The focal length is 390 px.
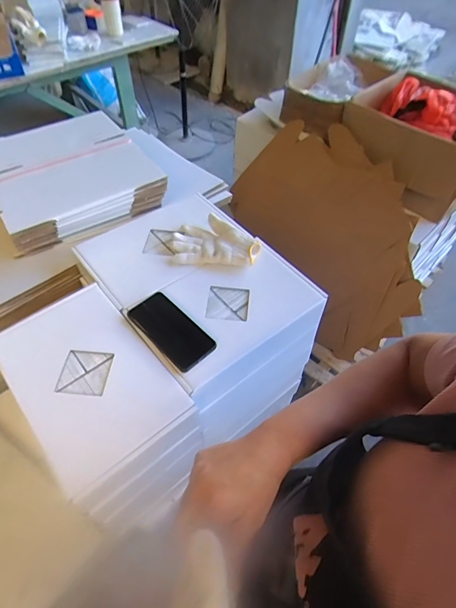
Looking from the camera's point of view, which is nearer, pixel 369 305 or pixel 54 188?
pixel 54 188

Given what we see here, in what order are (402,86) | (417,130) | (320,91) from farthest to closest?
(320,91) > (402,86) > (417,130)

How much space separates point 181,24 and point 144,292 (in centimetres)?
192.4

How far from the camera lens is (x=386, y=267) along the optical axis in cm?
131.4

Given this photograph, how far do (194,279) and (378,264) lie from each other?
80.3cm

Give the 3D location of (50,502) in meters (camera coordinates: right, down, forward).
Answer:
(-0.369, 0.412, 0.801)

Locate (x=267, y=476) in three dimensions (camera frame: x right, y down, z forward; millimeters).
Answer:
(35, 152, 340)

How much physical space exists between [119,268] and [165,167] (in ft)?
1.919

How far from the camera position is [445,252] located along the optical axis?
174.2 cm

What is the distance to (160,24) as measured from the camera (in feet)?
6.649

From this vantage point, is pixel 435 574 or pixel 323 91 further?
pixel 323 91

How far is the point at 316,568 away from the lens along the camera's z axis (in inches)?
11.51

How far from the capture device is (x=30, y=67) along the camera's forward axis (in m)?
1.562

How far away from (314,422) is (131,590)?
95.0 cm

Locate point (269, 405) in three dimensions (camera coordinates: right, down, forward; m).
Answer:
(0.093, 0.226, 0.860)

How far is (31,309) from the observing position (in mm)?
860

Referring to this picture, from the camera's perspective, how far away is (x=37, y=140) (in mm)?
890

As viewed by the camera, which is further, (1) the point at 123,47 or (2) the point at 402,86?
(1) the point at 123,47

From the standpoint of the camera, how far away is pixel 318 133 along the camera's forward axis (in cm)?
155.2

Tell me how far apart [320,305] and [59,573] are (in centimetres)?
69.4

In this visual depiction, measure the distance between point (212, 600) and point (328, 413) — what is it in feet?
0.619

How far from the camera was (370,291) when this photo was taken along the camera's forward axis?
1.362 meters

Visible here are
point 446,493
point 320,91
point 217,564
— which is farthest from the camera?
point 320,91
